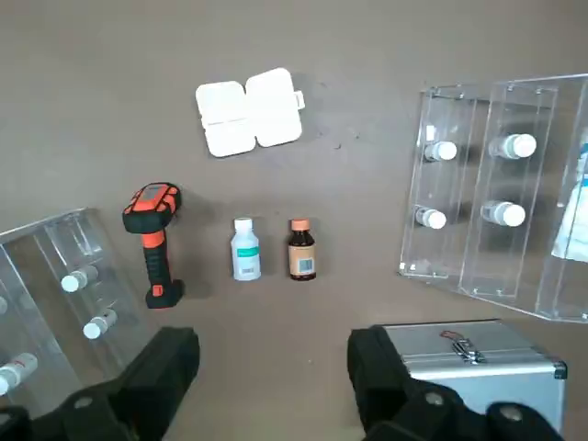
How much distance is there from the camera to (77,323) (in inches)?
24.73

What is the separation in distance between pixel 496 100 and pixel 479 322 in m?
0.384

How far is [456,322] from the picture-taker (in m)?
0.642

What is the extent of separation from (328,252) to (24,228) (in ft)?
1.555

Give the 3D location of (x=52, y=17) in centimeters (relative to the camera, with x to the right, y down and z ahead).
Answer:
(-37.4, -31.7, 54.1)

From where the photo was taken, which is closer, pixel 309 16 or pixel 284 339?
pixel 309 16

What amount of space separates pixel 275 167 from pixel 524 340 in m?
0.493

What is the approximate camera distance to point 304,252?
57.5cm

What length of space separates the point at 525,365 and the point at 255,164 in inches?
19.64

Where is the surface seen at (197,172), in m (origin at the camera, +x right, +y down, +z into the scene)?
(-0.165, -0.086, 0.588)

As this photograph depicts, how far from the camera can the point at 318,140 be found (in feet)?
1.917

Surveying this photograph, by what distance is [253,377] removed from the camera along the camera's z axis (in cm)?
65.2

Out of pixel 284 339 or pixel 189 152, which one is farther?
pixel 284 339

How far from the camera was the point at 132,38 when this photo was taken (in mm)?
549

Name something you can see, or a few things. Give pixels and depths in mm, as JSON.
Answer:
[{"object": "barcode scanner", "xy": [153, 242], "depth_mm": 514}, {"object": "brown medicine bottle", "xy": [300, 249], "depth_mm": 575}, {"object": "white medicine bottle", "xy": [243, 249], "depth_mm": 571}, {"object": "metal case", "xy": [469, 345], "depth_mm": 551}, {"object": "white clamshell box", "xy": [250, 112], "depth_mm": 556}]

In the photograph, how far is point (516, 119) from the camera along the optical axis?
58.3 centimetres

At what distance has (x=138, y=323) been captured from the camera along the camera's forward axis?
63.1 cm
